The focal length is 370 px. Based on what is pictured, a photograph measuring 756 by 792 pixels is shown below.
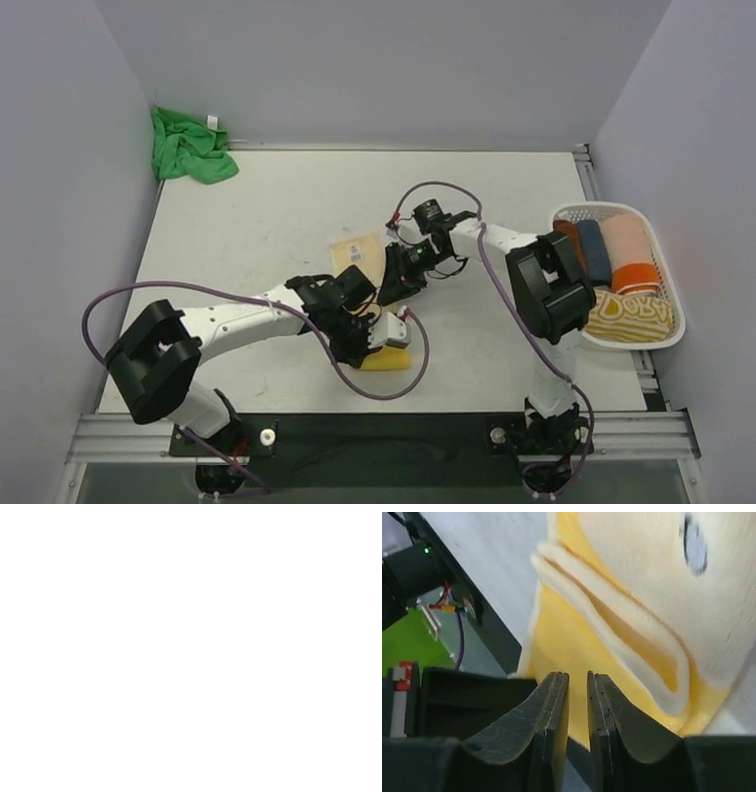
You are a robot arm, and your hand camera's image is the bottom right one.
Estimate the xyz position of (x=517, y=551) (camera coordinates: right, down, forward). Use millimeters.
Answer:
(-37, -74, 264)

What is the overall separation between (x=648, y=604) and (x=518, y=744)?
0.343ft

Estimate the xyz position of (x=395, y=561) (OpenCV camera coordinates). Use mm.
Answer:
(-208, -109, 435)

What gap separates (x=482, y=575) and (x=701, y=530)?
0.287m

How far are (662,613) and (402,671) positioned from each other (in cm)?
15.9

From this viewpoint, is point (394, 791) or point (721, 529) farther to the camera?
point (721, 529)

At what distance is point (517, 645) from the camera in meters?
0.395

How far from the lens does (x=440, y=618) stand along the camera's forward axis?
0.811 meters

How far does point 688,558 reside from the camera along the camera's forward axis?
12.8 centimetres

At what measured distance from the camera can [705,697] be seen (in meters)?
0.163

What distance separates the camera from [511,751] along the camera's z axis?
0.226ft

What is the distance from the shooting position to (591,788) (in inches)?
17.84

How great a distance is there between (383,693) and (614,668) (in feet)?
0.439

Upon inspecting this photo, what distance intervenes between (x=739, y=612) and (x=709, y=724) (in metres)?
0.075

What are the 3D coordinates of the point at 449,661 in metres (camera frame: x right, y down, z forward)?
(-0.399, 0.028, 1.233)

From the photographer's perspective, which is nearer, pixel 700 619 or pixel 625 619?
pixel 700 619

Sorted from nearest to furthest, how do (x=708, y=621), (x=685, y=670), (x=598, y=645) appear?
(x=708, y=621), (x=685, y=670), (x=598, y=645)

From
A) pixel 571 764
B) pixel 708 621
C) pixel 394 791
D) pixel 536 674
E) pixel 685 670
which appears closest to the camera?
pixel 394 791

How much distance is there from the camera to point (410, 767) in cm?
3.2

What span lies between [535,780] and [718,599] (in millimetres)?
95

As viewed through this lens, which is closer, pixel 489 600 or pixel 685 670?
pixel 685 670

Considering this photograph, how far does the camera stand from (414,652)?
1215 millimetres

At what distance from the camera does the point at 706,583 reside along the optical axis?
12.8 centimetres
